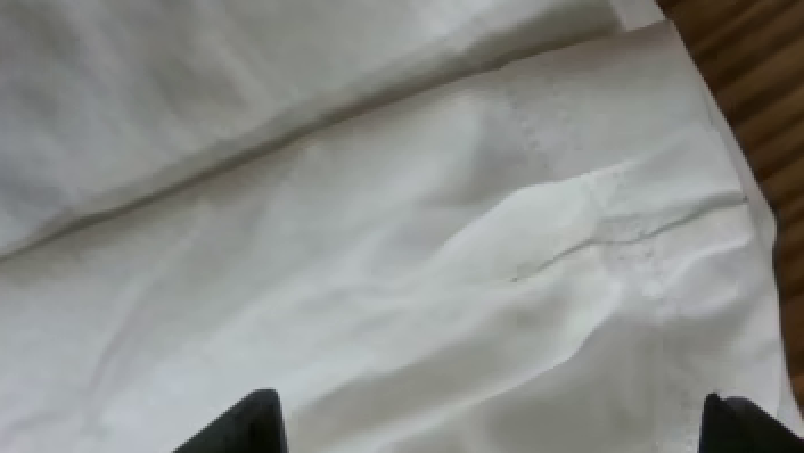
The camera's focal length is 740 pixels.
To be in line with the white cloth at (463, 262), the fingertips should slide 1.0 cm to the left.
